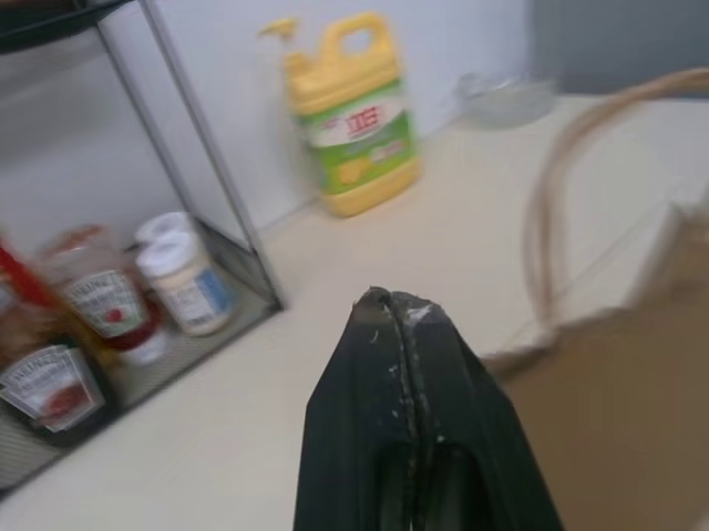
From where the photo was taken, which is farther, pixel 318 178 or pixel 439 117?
pixel 439 117

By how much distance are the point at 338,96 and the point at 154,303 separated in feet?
1.01

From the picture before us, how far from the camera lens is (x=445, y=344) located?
0.07m

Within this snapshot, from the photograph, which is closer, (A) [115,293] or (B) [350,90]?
(A) [115,293]

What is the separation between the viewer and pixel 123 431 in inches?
15.39

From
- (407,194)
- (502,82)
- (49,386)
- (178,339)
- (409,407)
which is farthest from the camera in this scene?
(502,82)

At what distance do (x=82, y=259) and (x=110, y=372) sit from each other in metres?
0.13

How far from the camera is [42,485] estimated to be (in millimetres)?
367

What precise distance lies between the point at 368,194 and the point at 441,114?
0.28 metres

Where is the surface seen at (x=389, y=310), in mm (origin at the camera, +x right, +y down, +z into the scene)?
(6, 8, 82)

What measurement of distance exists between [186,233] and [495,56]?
64.0cm

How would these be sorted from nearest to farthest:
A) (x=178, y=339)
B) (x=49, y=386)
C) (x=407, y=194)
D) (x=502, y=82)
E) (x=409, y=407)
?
(x=409, y=407)
(x=49, y=386)
(x=178, y=339)
(x=407, y=194)
(x=502, y=82)

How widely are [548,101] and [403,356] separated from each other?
28.90 inches

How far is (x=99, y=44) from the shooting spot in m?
0.45

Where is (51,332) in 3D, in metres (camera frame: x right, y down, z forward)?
(-0.253, 0.055, 0.360)

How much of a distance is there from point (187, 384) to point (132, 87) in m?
0.33

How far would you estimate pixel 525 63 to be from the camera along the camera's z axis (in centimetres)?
82.6

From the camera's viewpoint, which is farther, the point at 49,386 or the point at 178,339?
the point at 178,339

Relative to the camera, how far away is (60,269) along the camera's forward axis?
0.39 m

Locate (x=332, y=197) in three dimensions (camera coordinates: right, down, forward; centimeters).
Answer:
(-3.1, -9.2, 58.3)

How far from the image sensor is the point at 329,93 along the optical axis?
0.51m

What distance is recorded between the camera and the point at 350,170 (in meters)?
0.56

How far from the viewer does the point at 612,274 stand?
0.38 m
